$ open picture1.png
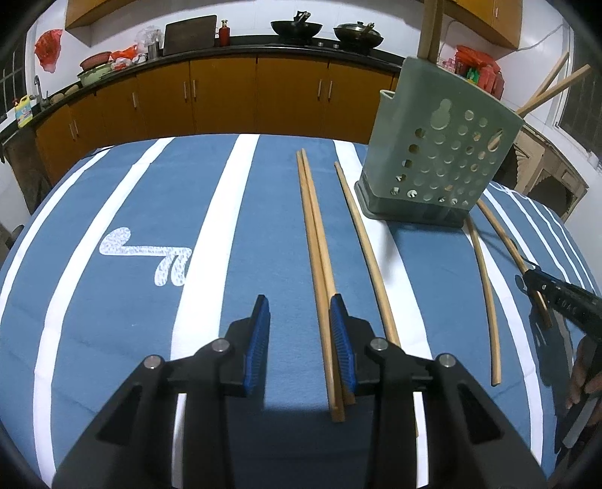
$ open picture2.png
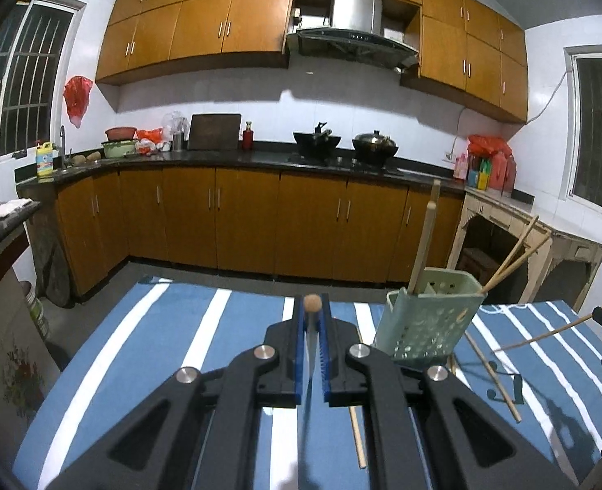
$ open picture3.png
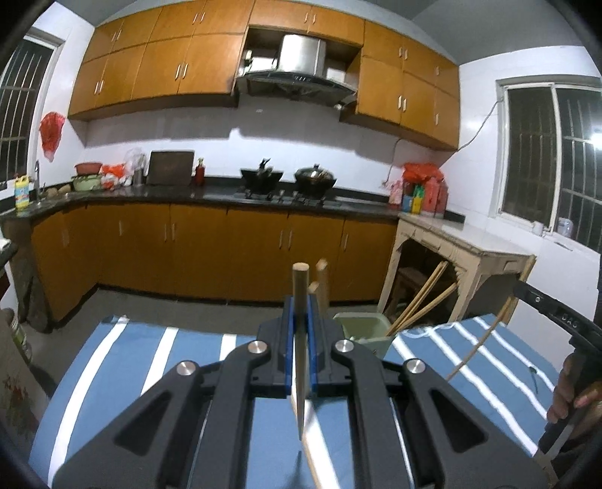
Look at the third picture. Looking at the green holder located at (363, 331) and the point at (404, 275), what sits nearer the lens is the green holder located at (363, 331).
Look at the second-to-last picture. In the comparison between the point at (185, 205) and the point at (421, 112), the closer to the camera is the point at (185, 205).
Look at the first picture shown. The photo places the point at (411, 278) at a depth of 16.3 cm.
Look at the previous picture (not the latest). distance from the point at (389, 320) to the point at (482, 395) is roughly 21.5 cm
